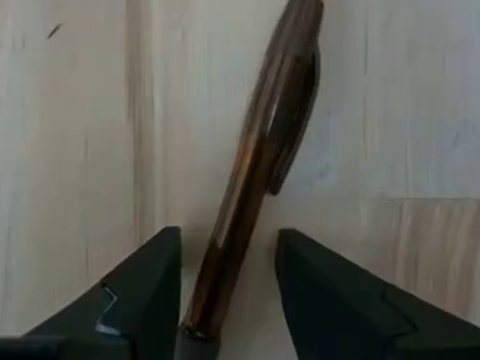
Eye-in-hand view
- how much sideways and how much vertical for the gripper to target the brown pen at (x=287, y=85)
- right by 1 centimeter and up by 4 centimeters
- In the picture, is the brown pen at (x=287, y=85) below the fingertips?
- no
